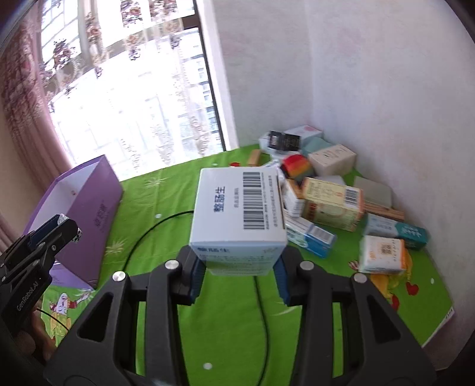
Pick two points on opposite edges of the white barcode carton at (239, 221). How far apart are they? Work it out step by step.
True size ≈ 3.9 cm
Opposite edges: (192, 221), (283, 221)
Apparent size = 283 - 192 = 91 px
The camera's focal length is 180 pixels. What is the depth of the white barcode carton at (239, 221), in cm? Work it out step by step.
Distance = focal length × true size / apparent size = 180 × 3.9 / 91 = 7.7 cm
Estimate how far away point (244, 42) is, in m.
0.32
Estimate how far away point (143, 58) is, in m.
0.52
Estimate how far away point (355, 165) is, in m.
0.36
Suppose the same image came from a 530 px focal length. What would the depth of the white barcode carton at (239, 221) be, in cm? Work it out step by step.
Distance = focal length × true size / apparent size = 530 × 3.9 / 91 = 22.7 cm
